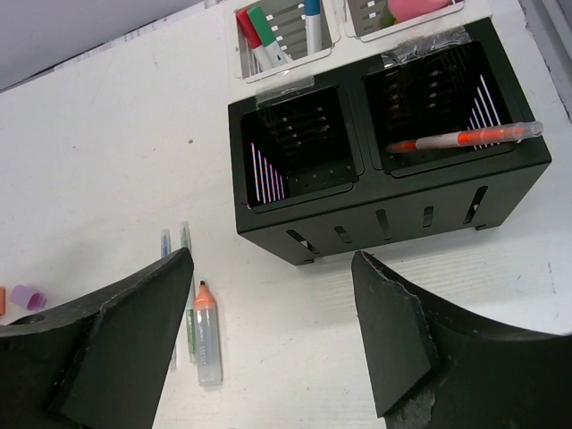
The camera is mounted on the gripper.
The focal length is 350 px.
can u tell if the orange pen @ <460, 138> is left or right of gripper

right

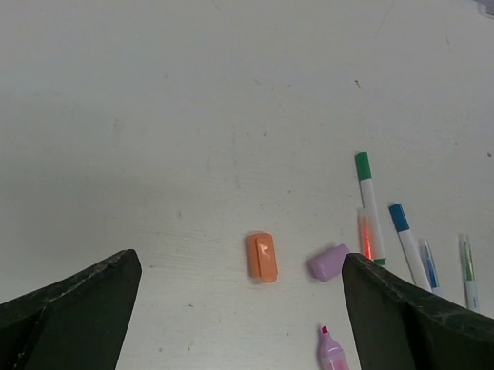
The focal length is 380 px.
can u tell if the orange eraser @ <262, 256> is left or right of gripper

right

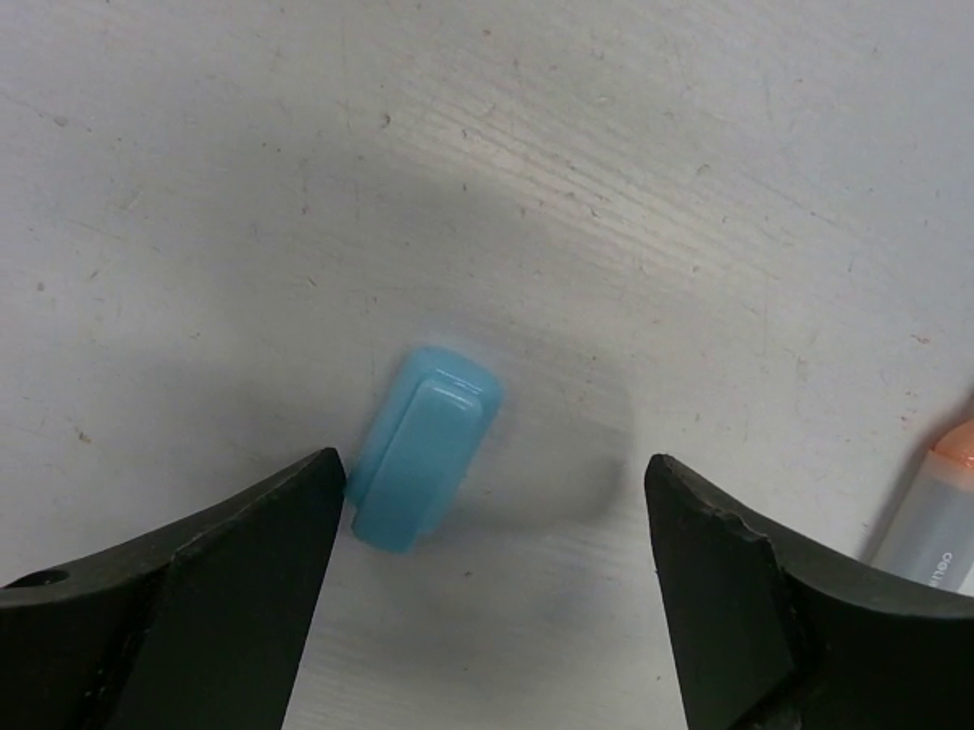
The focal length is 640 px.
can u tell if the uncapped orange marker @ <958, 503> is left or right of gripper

right

